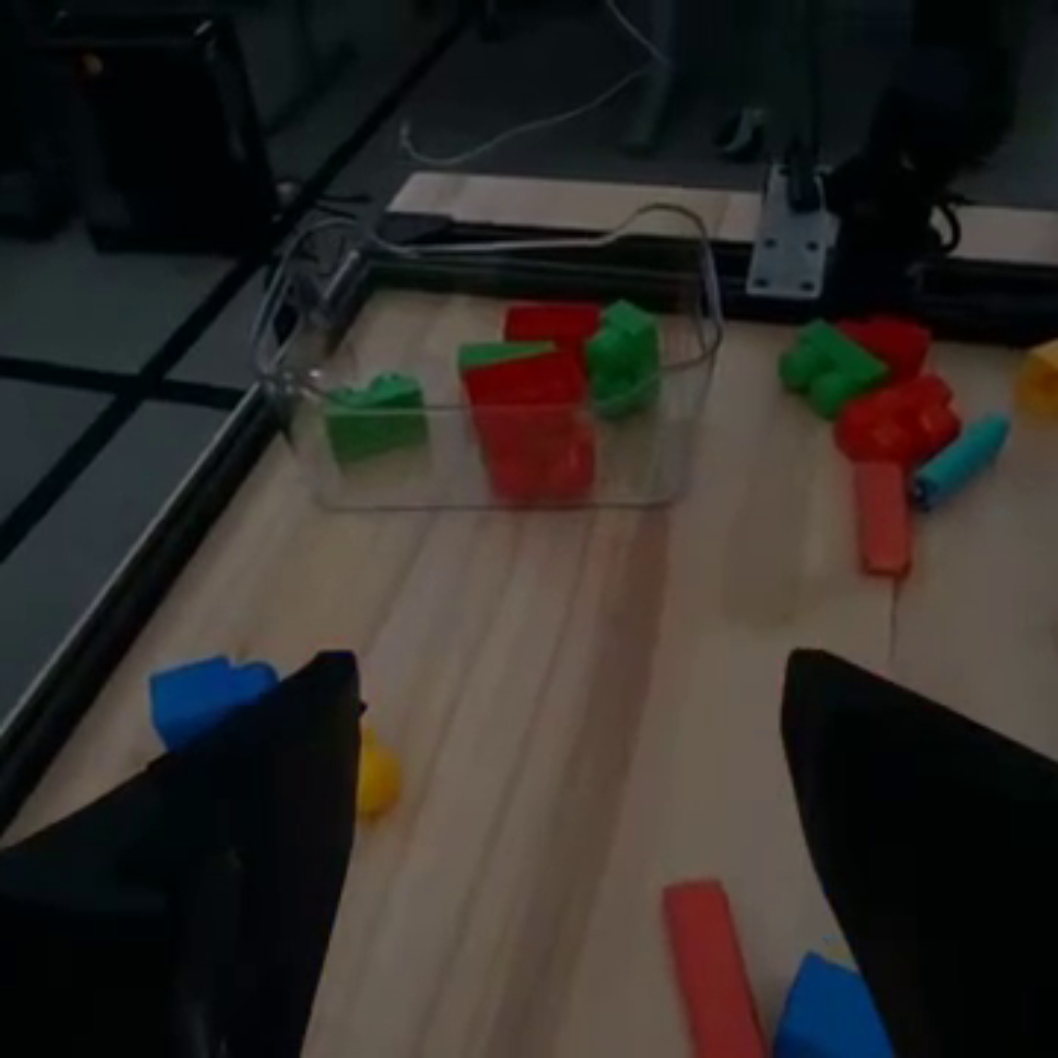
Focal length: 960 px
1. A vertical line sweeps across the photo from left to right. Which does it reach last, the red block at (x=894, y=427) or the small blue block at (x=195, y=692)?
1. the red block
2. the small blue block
1. the red block
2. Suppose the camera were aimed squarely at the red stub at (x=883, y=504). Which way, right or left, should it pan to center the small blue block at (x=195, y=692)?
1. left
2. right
1. left
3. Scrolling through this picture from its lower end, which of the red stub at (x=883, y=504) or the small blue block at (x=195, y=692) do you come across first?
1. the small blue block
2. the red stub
1. the small blue block
